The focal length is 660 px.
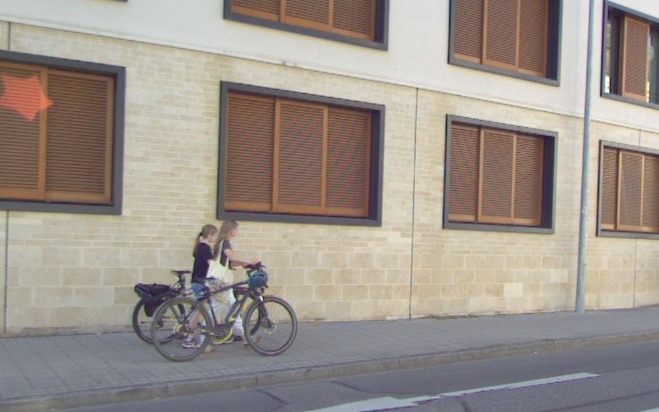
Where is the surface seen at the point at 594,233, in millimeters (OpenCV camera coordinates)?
(5980, 601, 14661)

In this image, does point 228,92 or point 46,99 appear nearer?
point 46,99

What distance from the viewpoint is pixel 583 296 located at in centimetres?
1445

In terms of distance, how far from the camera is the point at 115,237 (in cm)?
970

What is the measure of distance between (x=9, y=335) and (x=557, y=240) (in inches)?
416

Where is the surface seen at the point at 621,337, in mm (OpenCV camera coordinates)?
(4970, 2140, 10957)

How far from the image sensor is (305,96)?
11.1 metres

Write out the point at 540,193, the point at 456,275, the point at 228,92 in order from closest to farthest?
the point at 228,92
the point at 456,275
the point at 540,193

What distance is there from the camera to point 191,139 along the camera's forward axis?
10193mm

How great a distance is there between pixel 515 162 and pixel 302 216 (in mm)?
5170

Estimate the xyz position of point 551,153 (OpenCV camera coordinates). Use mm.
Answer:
(4704, -1053, 13891)

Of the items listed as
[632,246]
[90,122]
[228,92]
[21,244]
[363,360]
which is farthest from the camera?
[632,246]

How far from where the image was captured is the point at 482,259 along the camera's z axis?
12924 millimetres

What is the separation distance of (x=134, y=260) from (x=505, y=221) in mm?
7580

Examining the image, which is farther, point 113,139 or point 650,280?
point 650,280

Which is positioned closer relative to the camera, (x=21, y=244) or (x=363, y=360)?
(x=363, y=360)

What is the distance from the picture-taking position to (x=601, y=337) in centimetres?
1062

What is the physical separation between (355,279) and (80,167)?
15.6 feet

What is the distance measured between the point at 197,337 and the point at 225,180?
331cm

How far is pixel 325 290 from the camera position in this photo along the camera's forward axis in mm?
11243

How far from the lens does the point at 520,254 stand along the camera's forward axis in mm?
13476

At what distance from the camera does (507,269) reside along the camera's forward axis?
13.3 meters

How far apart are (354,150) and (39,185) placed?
5171 millimetres
